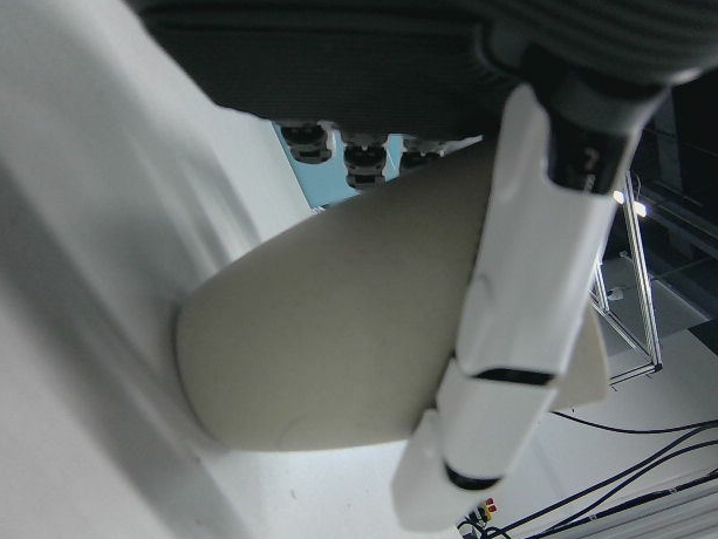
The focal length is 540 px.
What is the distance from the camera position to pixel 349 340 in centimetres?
12.0

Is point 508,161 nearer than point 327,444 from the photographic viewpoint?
Yes

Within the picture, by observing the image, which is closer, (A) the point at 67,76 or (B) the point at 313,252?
(B) the point at 313,252

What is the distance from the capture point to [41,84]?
0.141m

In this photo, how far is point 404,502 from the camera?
111mm

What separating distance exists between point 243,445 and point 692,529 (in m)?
0.764

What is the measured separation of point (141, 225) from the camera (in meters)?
0.165

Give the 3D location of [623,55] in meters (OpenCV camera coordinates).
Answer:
(0.028, -0.023, 0.057)

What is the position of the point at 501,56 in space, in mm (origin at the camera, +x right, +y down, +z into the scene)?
(19, -29, 73)

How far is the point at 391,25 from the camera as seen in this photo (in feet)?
0.229

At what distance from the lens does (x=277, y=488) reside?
0.190m

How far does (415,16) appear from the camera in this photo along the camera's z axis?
0.226 ft

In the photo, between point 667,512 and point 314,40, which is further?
point 667,512

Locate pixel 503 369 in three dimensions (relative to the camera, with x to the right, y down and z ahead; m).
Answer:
(0.023, 0.016, 0.087)

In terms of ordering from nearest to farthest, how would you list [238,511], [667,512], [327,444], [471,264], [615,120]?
[615,120], [471,264], [327,444], [238,511], [667,512]

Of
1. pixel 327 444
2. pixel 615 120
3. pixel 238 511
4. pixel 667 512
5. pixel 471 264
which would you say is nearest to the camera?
pixel 615 120

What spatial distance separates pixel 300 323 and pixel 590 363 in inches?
2.55

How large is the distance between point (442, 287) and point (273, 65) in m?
0.055

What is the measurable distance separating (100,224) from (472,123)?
3.98 inches

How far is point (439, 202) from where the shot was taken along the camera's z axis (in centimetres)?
11.4

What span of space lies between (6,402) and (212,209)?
0.150m

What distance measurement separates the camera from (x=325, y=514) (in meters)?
0.229

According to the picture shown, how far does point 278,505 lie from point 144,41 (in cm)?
19.5
